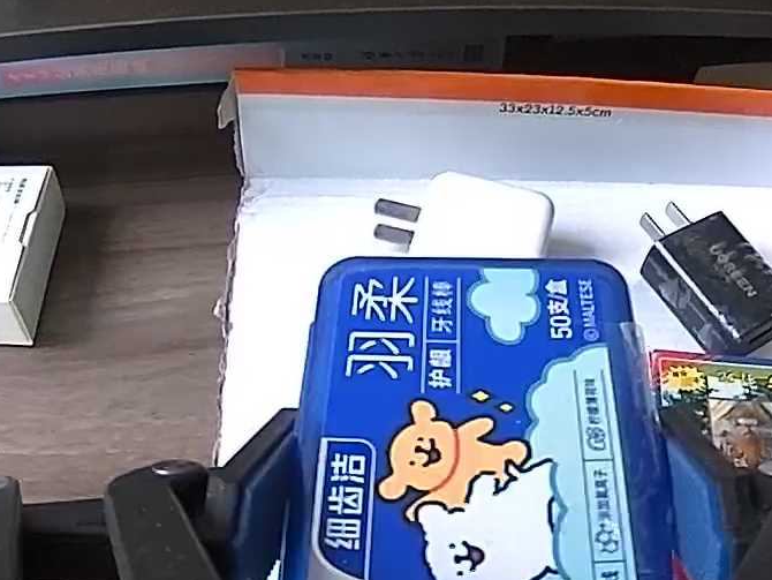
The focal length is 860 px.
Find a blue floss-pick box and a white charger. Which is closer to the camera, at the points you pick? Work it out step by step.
Blue floss-pick box: at (471, 434), depth ≈ 12.7 cm
White charger: at (484, 212), depth ≈ 26.5 cm
Depths: 12.7 < 26.5
Closer: blue floss-pick box
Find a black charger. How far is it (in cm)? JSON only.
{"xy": [720, 278], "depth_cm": 26.9}
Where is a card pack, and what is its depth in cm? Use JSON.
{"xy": [761, 412], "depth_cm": 24.1}
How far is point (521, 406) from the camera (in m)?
0.131
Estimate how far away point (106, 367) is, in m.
0.247
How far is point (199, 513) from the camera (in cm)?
10.1
